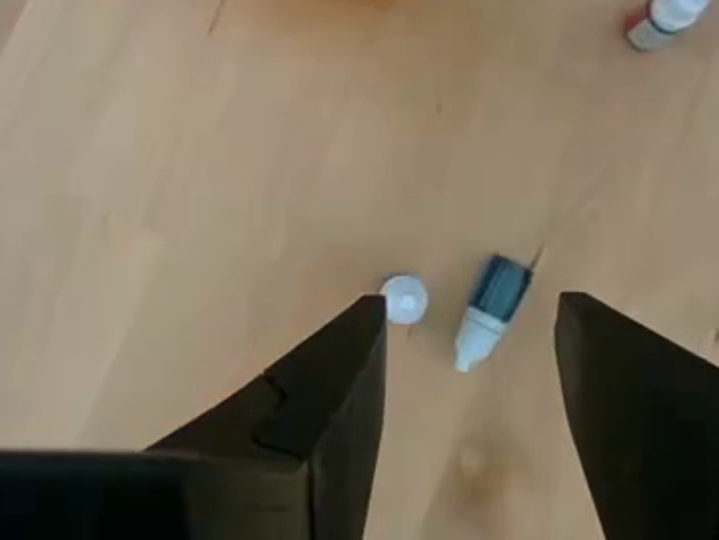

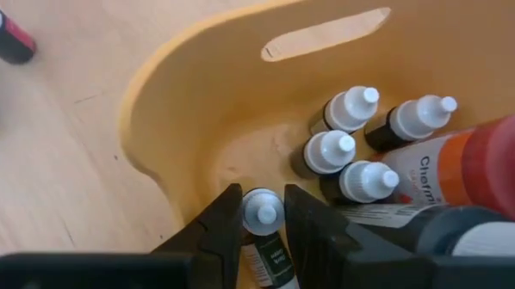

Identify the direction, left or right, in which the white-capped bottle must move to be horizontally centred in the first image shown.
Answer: Left
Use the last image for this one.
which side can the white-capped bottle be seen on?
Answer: Right
